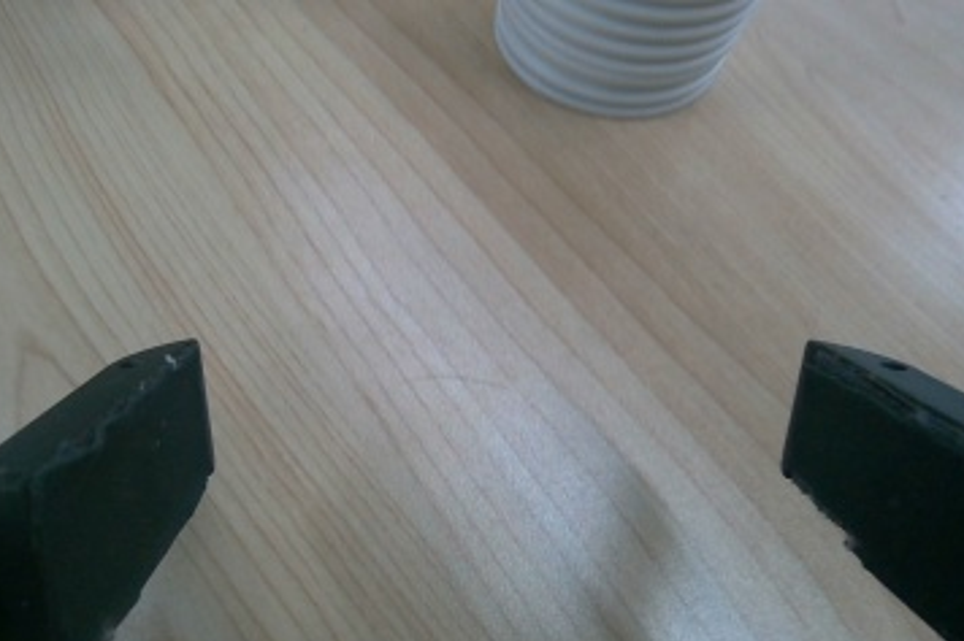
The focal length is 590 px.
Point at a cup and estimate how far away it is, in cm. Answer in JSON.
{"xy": [621, 58], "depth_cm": 15.6}
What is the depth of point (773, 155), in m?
0.171
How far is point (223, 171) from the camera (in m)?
0.157
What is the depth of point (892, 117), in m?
0.182
